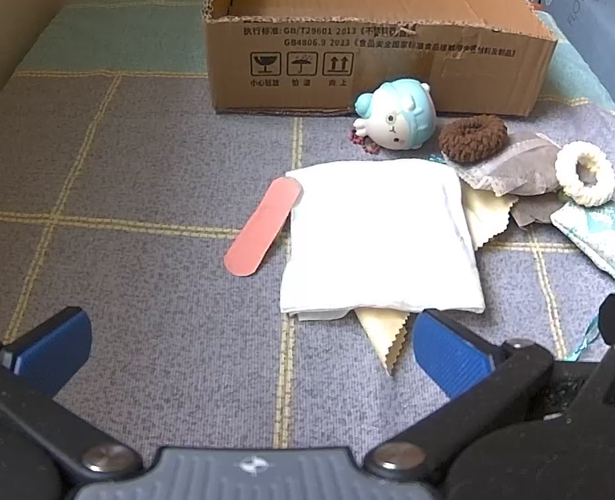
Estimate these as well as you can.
1. Distance from pixel (222, 356) to pixel (119, 320) in cm? Tell me briefly.
Pixel (119, 320) and pixel (222, 356) sit about 5.7 centimeters from each other.
2. Estimate depth: pixel (467, 288). Give it in cm. Answer in a sentence.
Seen from the camera, pixel (467, 288) lies at a depth of 24.2 centimeters.
3. What's the camera's distance to pixel (236, 364) in cm? Tell me briefly.
The camera depth at pixel (236, 364) is 23.5 centimeters.
4. Not the pixel distance, the real one: how far is pixel (467, 288) from pixel (450, 149) in cm? Answer in a sentence.
Taking depth into account, pixel (467, 288) and pixel (450, 149) are 9.1 centimeters apart.
5. What depth would a depth sensor at the camera report for pixel (450, 149) in cm? Answer in a sentence.
Relative to the camera, pixel (450, 149) sits at a depth of 28.7 centimeters.
